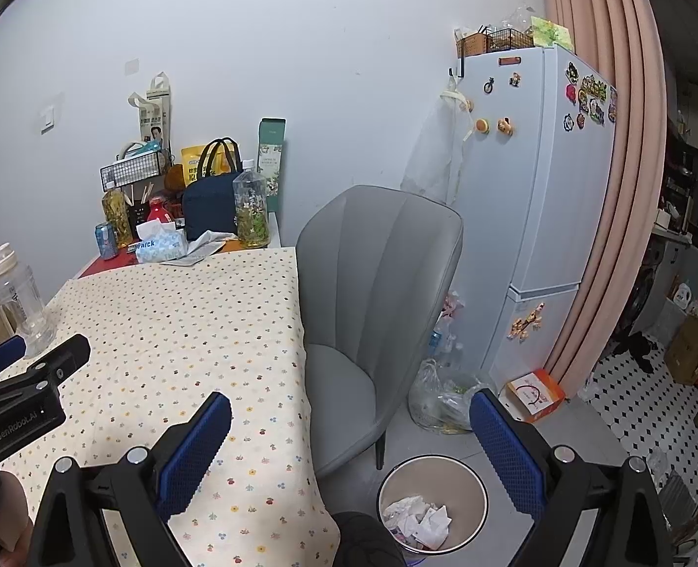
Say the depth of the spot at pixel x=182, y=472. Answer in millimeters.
63 mm
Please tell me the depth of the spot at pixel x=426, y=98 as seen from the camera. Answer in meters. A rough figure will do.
1.06 m
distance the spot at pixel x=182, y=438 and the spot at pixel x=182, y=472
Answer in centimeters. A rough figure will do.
1 cm
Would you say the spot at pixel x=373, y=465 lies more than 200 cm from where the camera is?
no
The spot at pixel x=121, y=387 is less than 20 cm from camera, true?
no
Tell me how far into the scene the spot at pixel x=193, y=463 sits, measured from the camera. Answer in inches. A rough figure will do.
3 in
